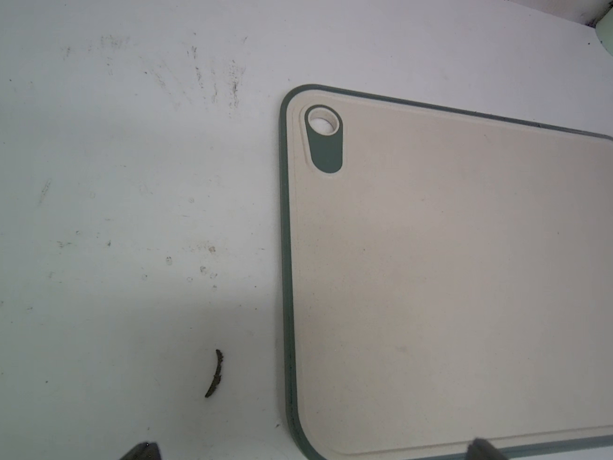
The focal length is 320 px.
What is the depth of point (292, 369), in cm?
19.3
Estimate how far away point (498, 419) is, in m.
0.21
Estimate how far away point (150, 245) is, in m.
0.20
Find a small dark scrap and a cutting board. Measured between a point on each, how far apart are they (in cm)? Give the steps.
Small dark scrap: at (217, 377), depth ≈ 18.3 cm
Cutting board: at (498, 307), depth ≈ 24.3 cm
Gap in the image plane ≈ 20.1 cm
Depth gap = 24.3 - 18.3 = 6.0 cm
Total distance = √(gap in the image plane² + depth gap²) = √(20.1² + 6.0²) = 21.0 cm
